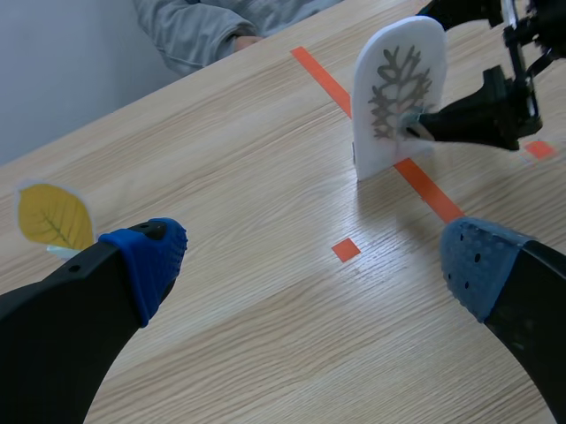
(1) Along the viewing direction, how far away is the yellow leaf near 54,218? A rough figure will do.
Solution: Maybe 13 inches.
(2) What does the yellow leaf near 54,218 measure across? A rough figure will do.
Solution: Somewhere near 3 inches.
